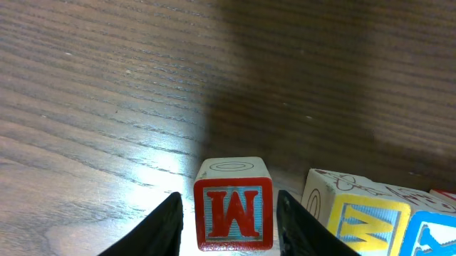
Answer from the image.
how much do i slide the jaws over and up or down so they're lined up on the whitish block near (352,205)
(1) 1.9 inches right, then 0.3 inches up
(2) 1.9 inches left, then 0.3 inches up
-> 1
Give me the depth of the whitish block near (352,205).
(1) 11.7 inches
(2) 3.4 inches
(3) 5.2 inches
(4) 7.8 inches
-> 2
